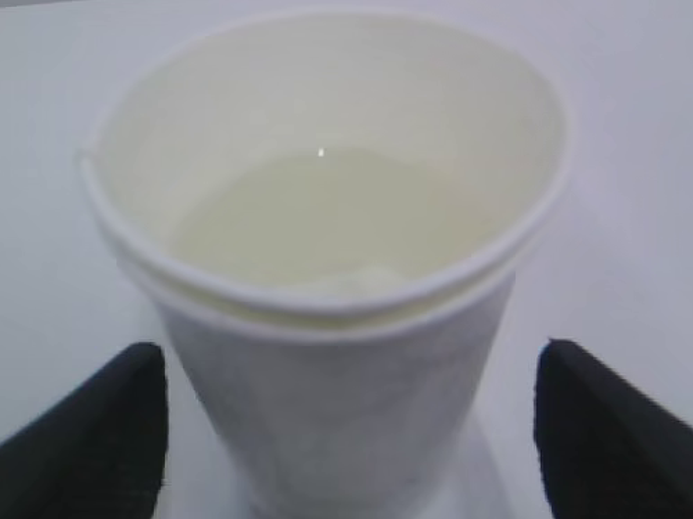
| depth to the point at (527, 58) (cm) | 27.6 |
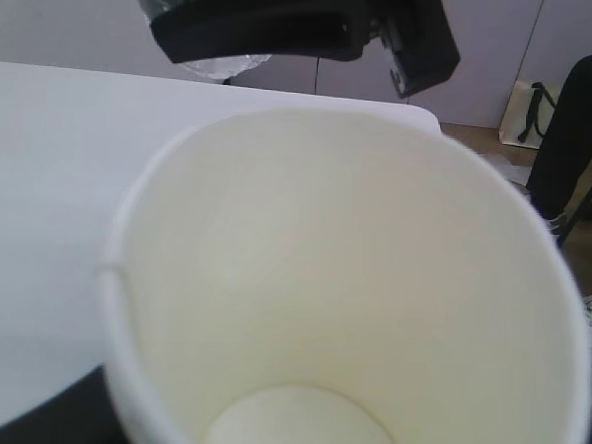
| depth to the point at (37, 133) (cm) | 37.1 |
